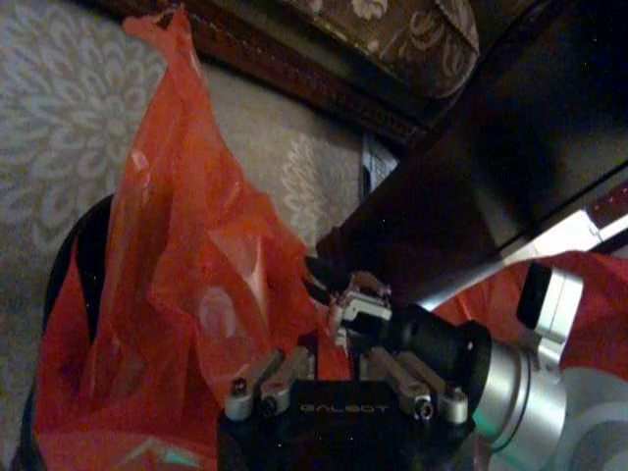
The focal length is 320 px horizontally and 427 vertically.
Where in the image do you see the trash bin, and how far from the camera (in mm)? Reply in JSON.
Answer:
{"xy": [88, 246], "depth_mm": 268}

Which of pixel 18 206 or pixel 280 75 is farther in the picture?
pixel 280 75

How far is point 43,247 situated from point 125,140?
0.699ft

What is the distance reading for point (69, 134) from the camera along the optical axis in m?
0.55

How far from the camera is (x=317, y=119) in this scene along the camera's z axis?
42.76 inches

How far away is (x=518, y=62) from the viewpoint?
52.9 cm

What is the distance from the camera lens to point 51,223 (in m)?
0.48

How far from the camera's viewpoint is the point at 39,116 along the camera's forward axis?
1.723 ft

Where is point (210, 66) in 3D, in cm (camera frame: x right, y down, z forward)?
(-28.9, -34.6, 84.7)

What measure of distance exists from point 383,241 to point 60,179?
60.9cm

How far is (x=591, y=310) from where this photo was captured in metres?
0.43

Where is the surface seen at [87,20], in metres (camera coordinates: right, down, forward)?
(-0.480, -0.341, 0.657)

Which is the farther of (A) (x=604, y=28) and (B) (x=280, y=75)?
(B) (x=280, y=75)

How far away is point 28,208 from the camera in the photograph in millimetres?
469

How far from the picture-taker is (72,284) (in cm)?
22.7

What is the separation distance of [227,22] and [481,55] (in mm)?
852

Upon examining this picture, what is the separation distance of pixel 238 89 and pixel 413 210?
543 mm

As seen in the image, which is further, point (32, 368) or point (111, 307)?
point (32, 368)
